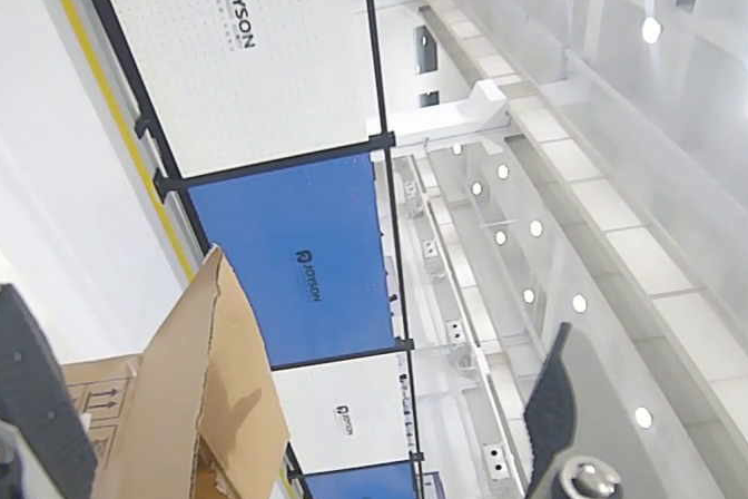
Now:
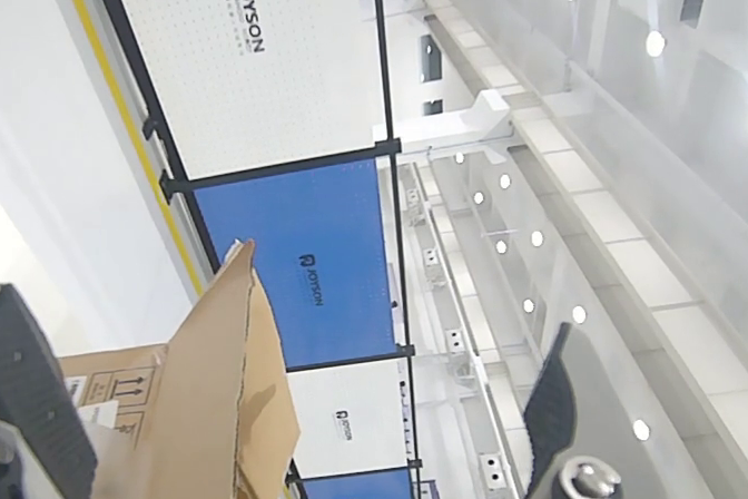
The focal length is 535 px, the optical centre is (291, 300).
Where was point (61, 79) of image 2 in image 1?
[50, 80]
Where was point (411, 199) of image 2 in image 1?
[409, 192]
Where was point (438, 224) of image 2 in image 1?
[436, 216]
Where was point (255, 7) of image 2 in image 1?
[244, 2]
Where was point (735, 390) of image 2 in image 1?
[736, 376]
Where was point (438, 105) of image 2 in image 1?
[434, 96]
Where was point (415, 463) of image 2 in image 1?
[417, 456]
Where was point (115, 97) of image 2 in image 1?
[106, 96]
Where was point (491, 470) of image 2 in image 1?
[494, 461]
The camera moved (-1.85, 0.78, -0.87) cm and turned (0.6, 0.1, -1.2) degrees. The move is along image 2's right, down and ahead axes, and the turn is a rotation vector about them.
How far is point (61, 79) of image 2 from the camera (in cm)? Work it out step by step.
Match in image 1: (50, 80)
Lens distortion: small
Without the rotation = (50, 80) rotated by (-0.6, -0.1, 1.2) degrees = (54, 81)
Shift in x = 54 - 61 = -7 px, too small to triangulate
Estimated depth ≈ 184.2 cm
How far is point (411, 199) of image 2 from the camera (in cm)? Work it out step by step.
Match in image 1: (409, 192)
Lens distortion: small
Without the rotation = (409, 192) rotated by (-0.6, -0.1, 1.2) degrees = (410, 200)
Shift in x = 410 - 411 = -1 px, too small to triangulate
Estimated depth ≈ 780.1 cm
